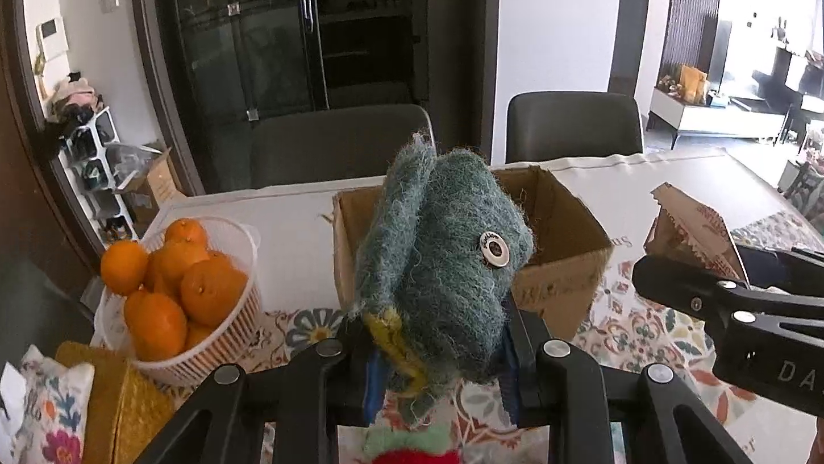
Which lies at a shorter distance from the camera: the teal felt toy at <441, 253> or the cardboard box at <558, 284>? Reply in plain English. The teal felt toy is closest.
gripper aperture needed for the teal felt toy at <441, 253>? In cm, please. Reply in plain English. The teal felt toy at <441, 253>: about 4.1 cm.
